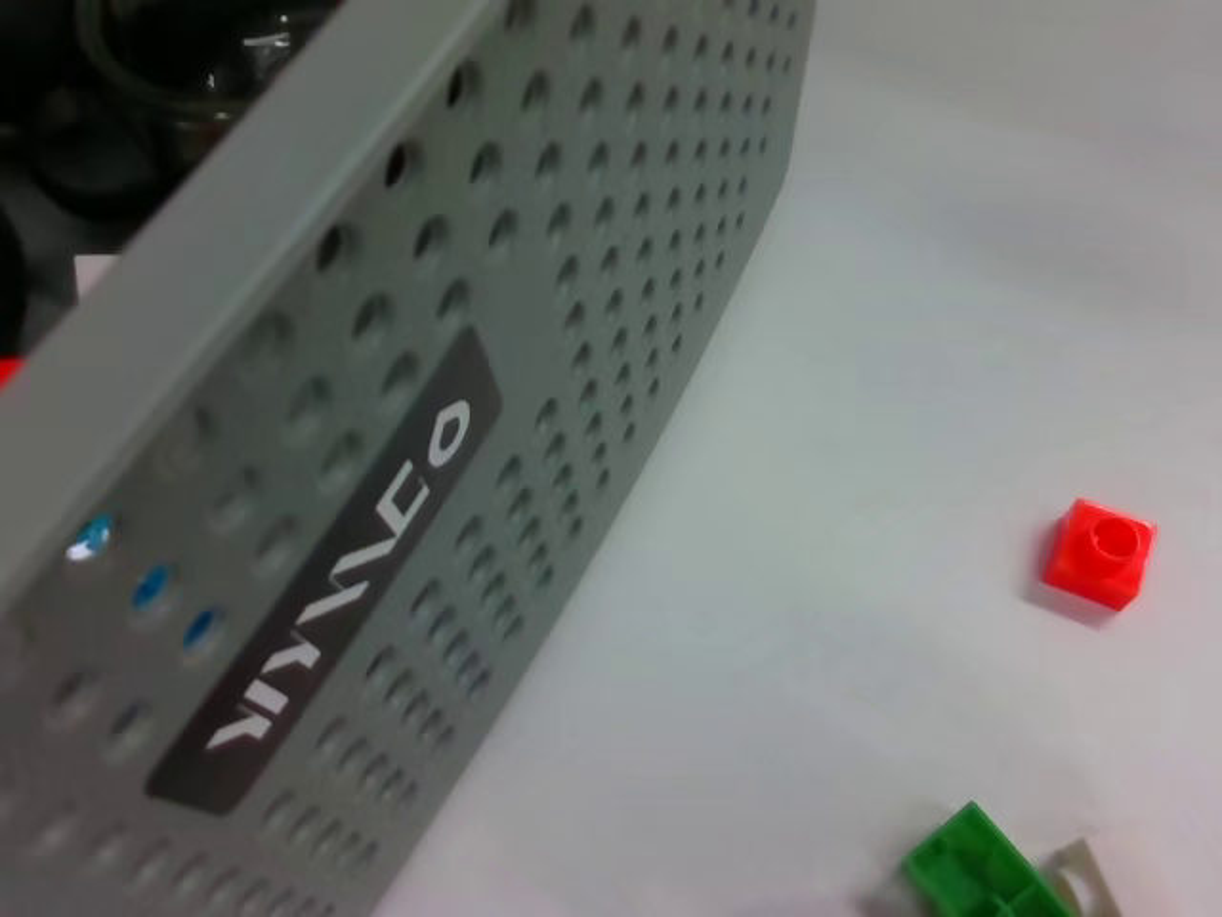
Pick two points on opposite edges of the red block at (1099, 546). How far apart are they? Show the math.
Real size ≈ 1.8 cm
Edge pixels: (1081, 598), (1112, 511)
Apparent size = √((1112 - 1081)² + (598 - 511)²) = 92 px
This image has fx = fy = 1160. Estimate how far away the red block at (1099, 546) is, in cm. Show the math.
Depth = focal length × real size / apparent size = 1160 × 1.8 / 92 = 22.7 cm
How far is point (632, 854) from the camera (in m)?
0.213
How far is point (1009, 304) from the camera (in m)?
0.257
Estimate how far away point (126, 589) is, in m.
0.095
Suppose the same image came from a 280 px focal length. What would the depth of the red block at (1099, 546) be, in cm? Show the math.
Depth = focal length × real size / apparent size = 280 × 1.8 / 92 = 5.5 cm
